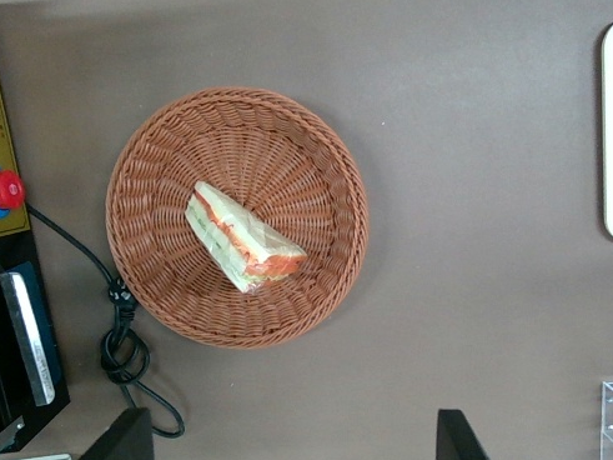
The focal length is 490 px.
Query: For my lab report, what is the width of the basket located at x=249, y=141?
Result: Around 28.8 centimetres, I'd say.
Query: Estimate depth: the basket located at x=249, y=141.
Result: I'd say 55.9 centimetres.
